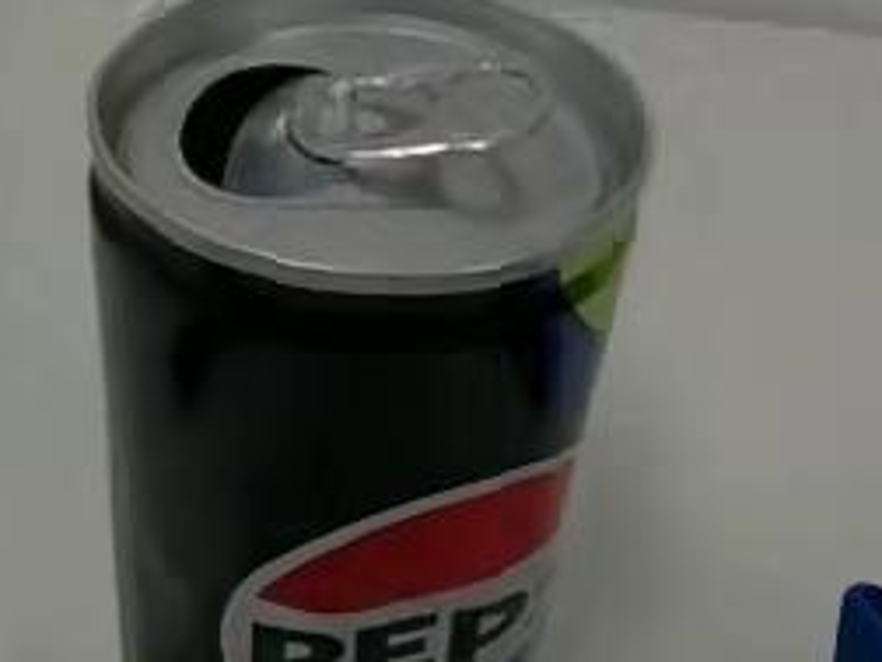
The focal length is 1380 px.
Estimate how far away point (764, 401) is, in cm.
24.9
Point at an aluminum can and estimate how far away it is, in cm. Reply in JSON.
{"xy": [365, 432], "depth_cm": 11.9}
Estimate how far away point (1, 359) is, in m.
0.249
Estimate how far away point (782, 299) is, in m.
0.273
